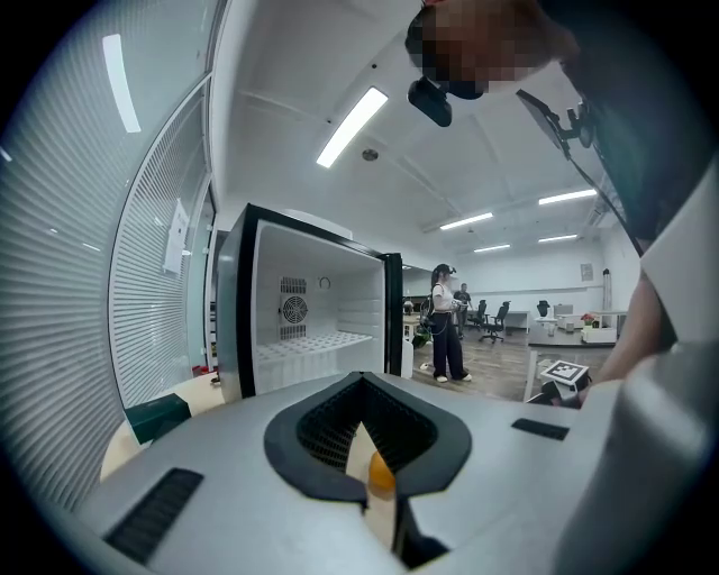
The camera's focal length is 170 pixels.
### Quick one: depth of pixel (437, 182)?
288.2 centimeters

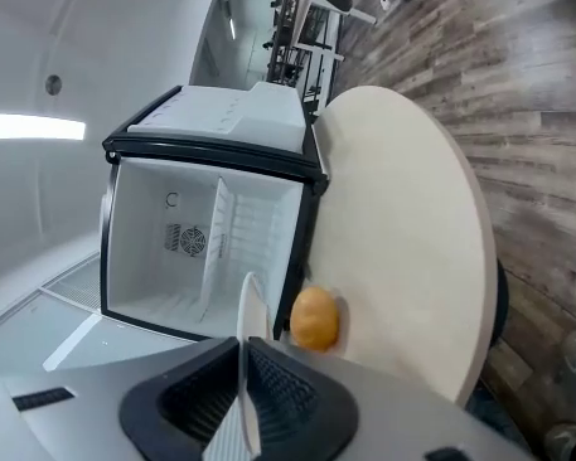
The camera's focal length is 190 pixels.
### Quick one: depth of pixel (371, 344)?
17.9 centimeters

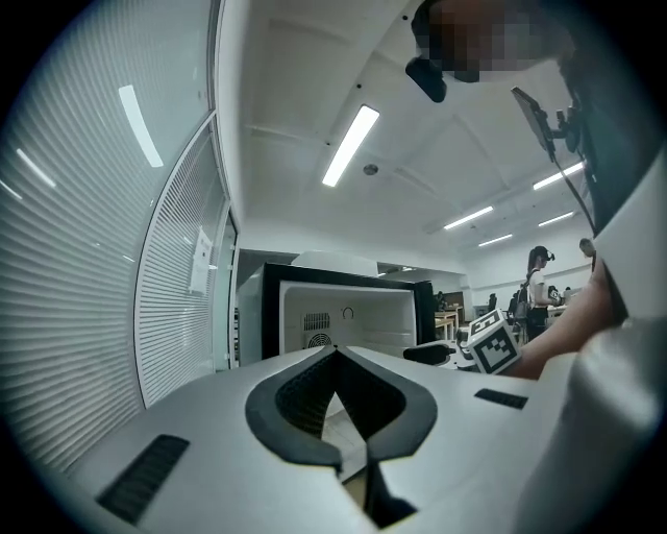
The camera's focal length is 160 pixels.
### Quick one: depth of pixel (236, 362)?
213.9 centimeters

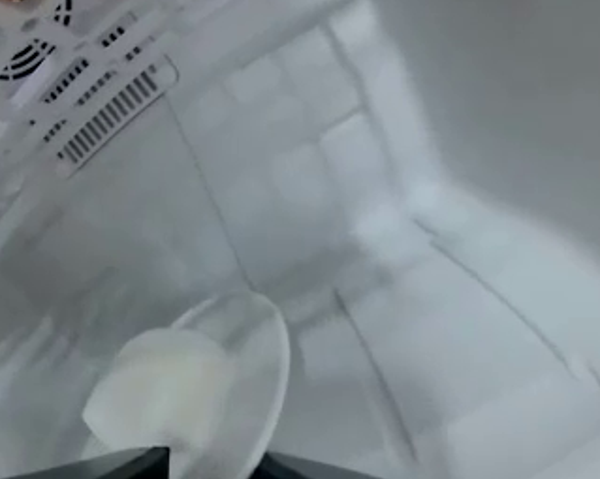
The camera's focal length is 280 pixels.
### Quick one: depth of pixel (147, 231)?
18.4 centimeters

